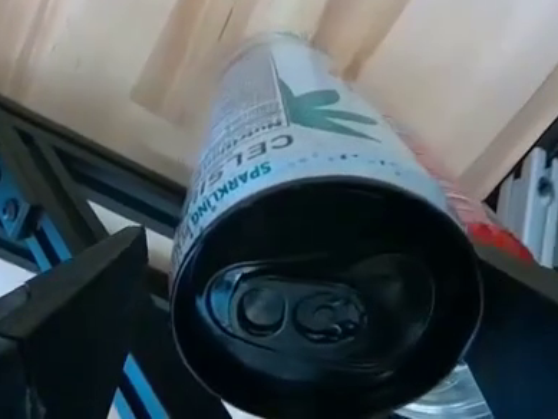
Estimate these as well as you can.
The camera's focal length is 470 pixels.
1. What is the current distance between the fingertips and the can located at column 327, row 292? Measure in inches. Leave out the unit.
1.0
